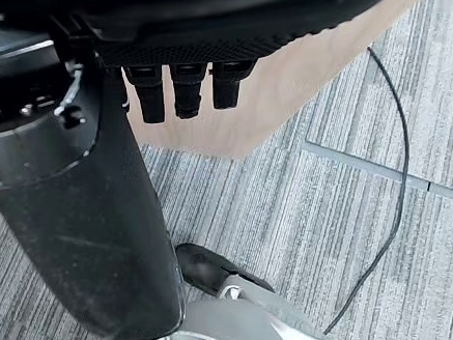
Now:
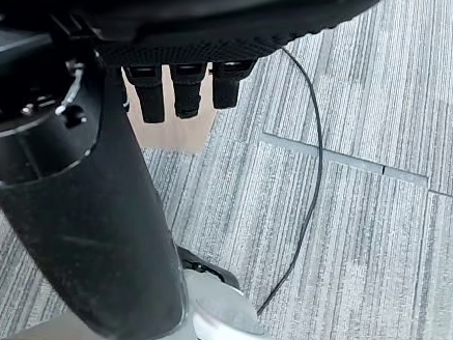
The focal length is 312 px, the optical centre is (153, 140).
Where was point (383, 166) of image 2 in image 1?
[428, 182]
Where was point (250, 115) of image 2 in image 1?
[293, 123]
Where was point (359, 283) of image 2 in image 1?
[397, 300]
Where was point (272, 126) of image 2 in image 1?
[315, 135]
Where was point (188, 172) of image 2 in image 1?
[226, 178]
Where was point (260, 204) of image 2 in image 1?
[299, 215]
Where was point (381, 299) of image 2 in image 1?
[419, 317]
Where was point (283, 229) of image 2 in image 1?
[322, 242]
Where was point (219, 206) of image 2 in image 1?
[256, 214]
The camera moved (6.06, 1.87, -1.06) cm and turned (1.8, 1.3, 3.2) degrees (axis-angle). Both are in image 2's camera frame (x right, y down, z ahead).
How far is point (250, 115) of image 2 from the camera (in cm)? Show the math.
Match in image 1: (293, 123)
Lens distortion: small
Without the rotation = (293, 123) rotated by (-1.8, -1.3, -3.2) degrees = (283, 125)
Parallax in x = 283 - 250 = 33 px
Pixels from centre = 283 - 153 = 130 px
Depth = (focal length * move right - pixels from centre * move ahead) / parallax = (312 * 6.06 - 130 * (-1.06)) / 33 = (1890.72 - (-137.8)) / 33 = 2028.52 / 33 = 61.5 cm
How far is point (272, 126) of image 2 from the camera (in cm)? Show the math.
Match in image 1: (315, 135)
Lens distortion: small
Without the rotation = (315, 135) rotated by (-1.8, -1.3, -3.2) degrees = (306, 136)
Parallax in x = 306 - 272 = 34 px
Pixels from centre = 306 - 153 = 153 px
Depth = (focal length * move right - pixels from centre * move ahead) / parallax = (312 * 6.06 - 153 * (-1.06)) / 34 = (1890.72 - (-162.18)) / 34 = 2052.9 / 34 = 60.4 cm
